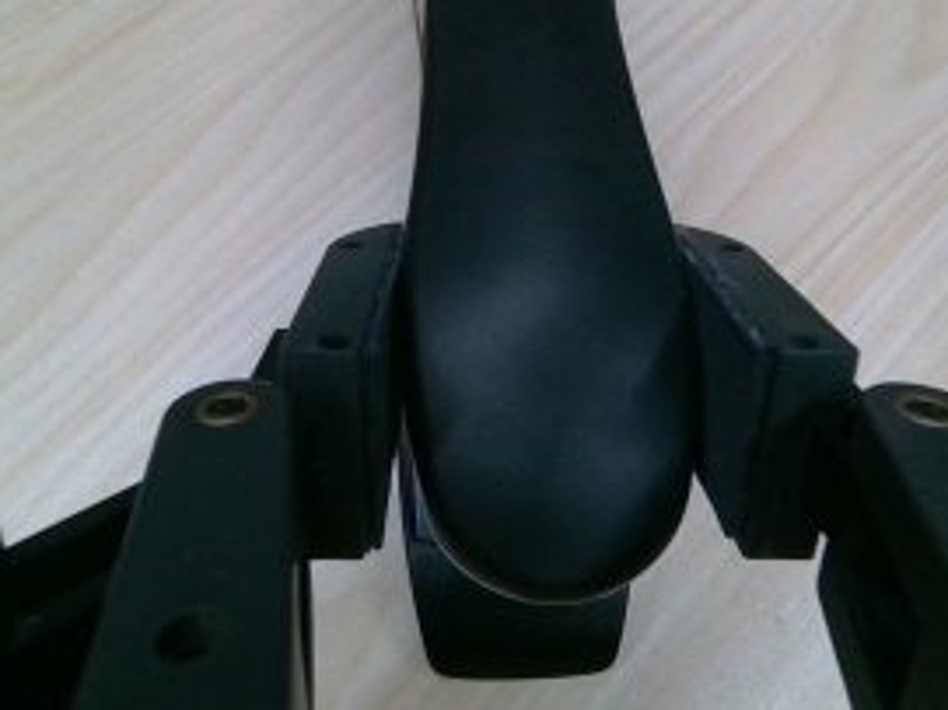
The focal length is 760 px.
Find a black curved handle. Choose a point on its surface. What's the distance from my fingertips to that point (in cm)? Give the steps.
Where the fingertips would meet: at (551, 334), depth ≈ 11.2 cm
Black curved handle: at (547, 334), depth ≈ 9.1 cm
Ahead = object depth − fingertip depth = 9.1 − 11.2 = -2.1 cm
Right of the fingertips ≈ -0.2 cm
Down from the fingertips ≈ -0.1 cm
Straight-line distance = √(ahead² + right² + down²) = √((-2.1)² + (-0.2)² + (-0.1)²) = 2.1 cm
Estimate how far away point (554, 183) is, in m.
0.100
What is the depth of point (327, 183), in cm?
20.8
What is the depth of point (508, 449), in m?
0.087
